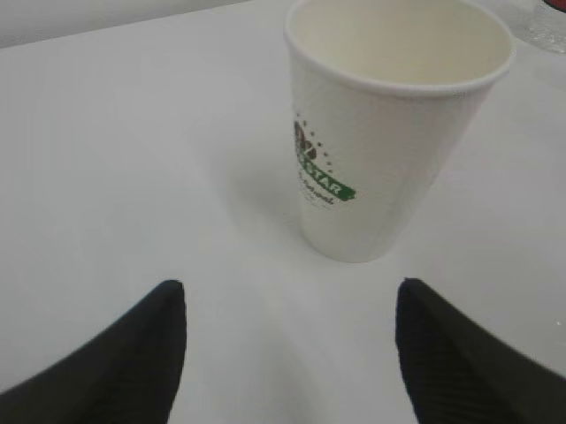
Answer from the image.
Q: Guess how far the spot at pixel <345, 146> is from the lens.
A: 0.168 m
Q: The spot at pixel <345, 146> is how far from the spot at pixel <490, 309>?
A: 0.118 m
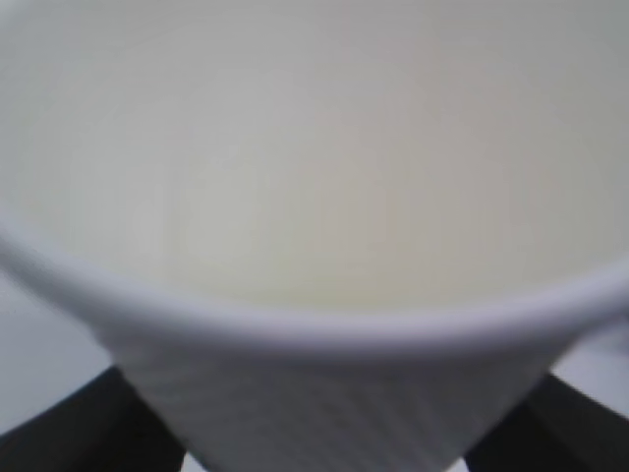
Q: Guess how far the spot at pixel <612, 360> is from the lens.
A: 0.338 m
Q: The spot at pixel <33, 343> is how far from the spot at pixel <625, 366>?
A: 0.433 m
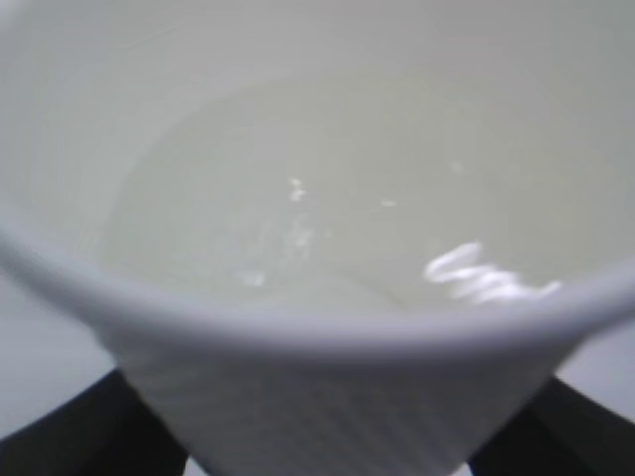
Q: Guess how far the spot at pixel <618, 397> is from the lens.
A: 0.287 m
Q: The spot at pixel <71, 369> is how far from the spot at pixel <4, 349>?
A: 0.062 m
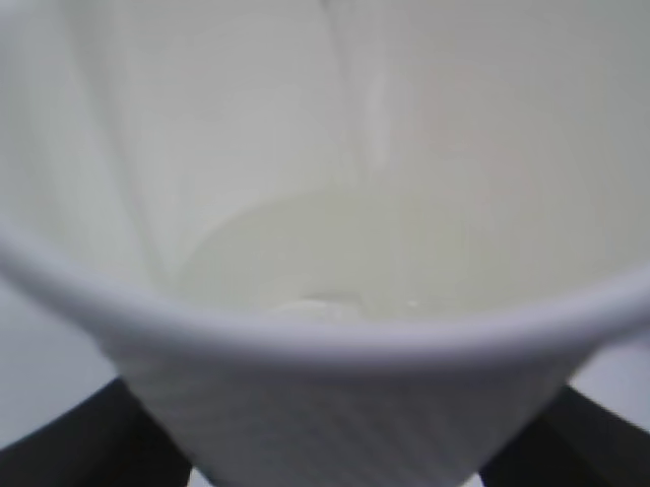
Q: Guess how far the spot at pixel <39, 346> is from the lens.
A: 0.378 m
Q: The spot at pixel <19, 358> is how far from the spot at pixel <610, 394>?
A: 0.408 m
